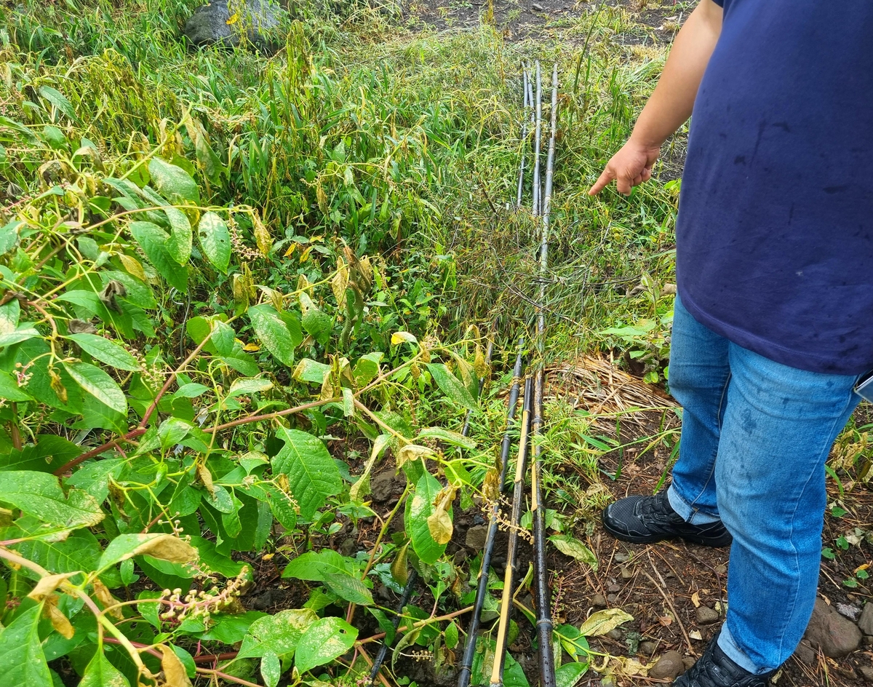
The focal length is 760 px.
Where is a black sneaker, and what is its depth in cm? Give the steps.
Location: (658, 523)
Edges: (603, 511), (730, 538)
Apparent span = √((730 − 603)² + (538 − 511)²) = 130 px
True span ≈ 29.7 cm
Distance = focal length × true span ÷ apparent span = 760 × 29.7 ÷ 130 = 173.6 cm
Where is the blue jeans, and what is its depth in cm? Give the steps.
Location: (756, 478)
Edges: (678, 300), (780, 661)
Apparent span = √((780 − 678)² + (661 − 300)²) = 375 px
True span ≈ 63.3 cm
Distance = focal length × true span ÷ apparent span = 760 × 63.3 ÷ 375 = 128.3 cm
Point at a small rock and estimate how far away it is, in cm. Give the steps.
Location: (832, 631)
Edges: (812, 612), (852, 650)
Apparent span = √((852 − 812)² + (650 − 612)²) = 55 px
True span ≈ 11.3 cm
Distance = focal length × true span ÷ apparent span = 760 × 11.3 ÷ 55 = 156.1 cm
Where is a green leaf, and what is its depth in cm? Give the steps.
Location: (420, 519)
Edges: (423, 475), (424, 562)
Apparent span = √((424 − 423)² + (562 − 475)²) = 87 px
True span ≈ 12.5 cm
Distance = focal length × true span ÷ apparent span = 760 × 12.5 ÷ 87 = 109.2 cm
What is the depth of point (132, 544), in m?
0.813
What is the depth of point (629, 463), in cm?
196.4
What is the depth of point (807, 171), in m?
1.057
